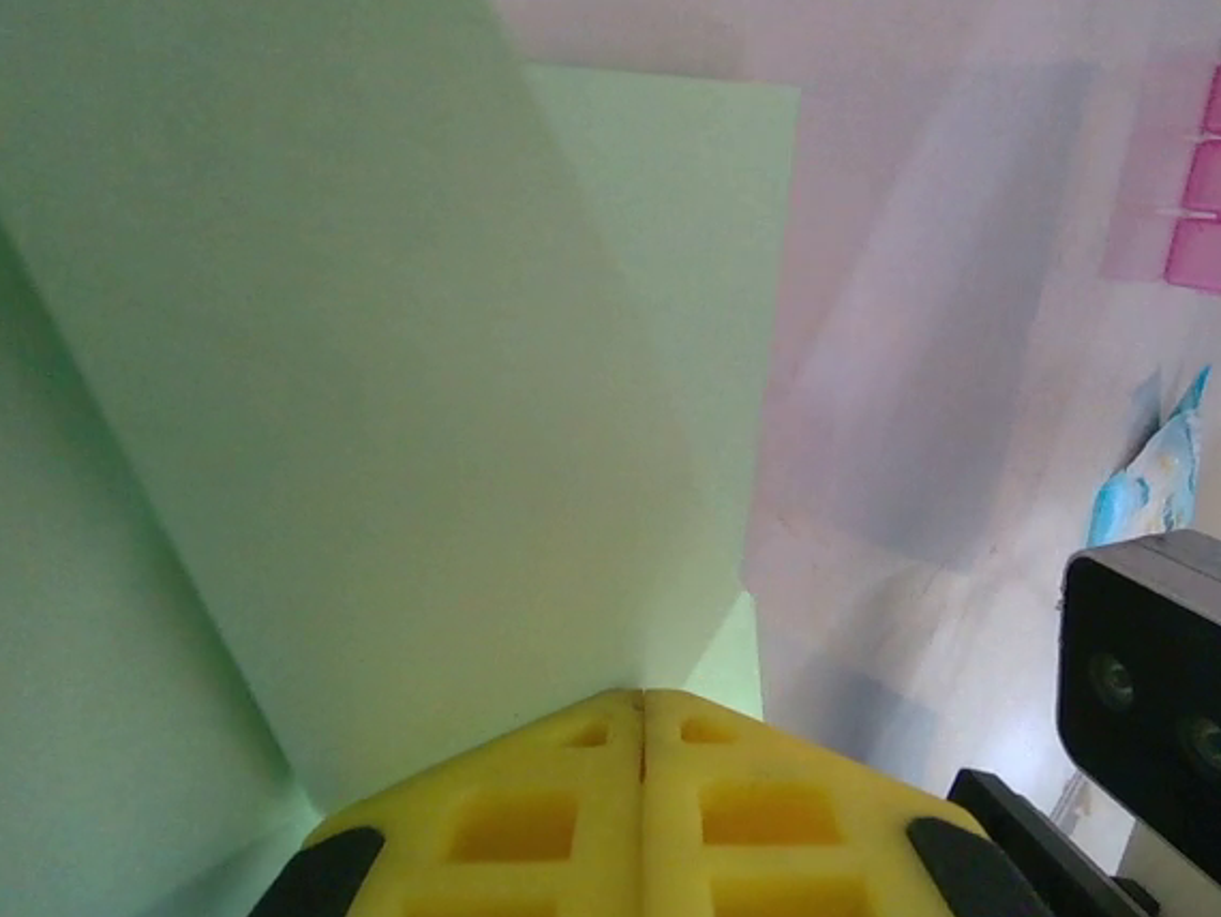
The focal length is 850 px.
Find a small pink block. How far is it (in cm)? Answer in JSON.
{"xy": [1209, 245], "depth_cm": 32.0}
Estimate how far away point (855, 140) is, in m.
0.109
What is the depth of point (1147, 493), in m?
0.376
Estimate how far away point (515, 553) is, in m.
0.087
